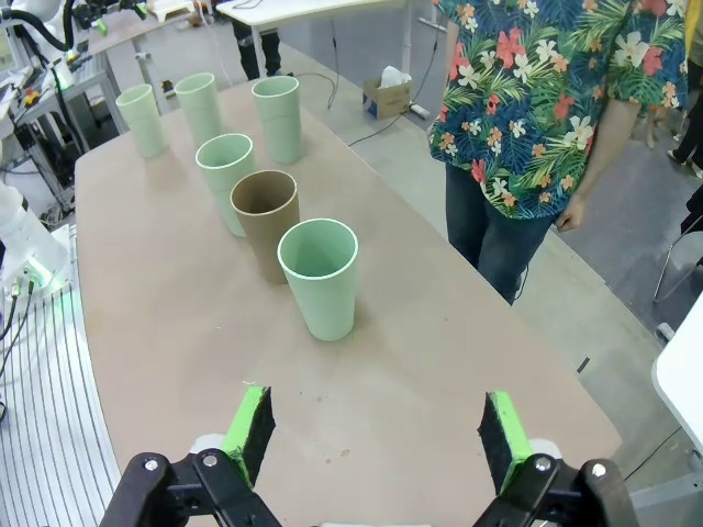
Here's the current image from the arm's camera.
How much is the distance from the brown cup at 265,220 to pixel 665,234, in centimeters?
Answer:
About 245.0cm.
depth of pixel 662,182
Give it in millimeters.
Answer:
About 2128mm.
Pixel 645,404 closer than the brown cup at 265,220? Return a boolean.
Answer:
False
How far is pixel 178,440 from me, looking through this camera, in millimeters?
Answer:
About 457mm.
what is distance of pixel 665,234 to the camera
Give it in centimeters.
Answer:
About 185.1cm.
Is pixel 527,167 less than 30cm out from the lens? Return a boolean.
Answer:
False
